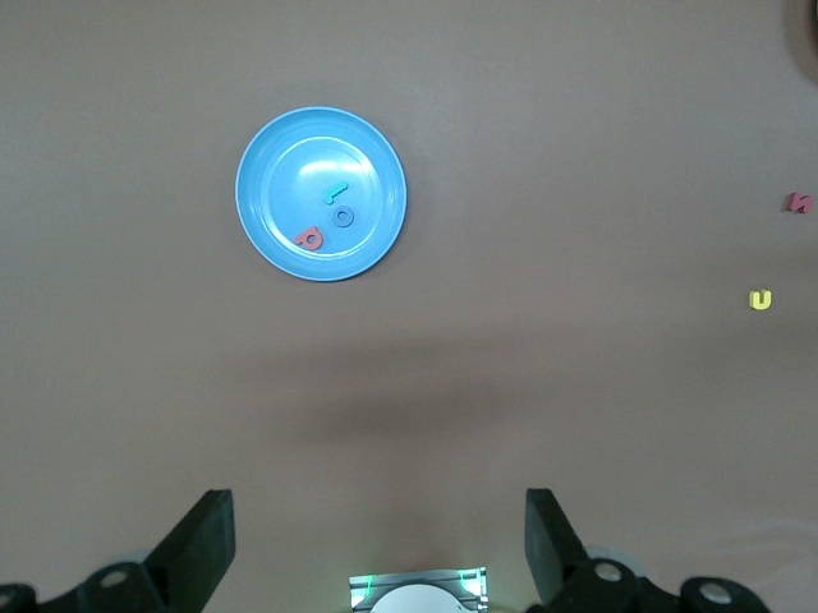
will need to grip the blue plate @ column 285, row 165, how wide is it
19.8cm
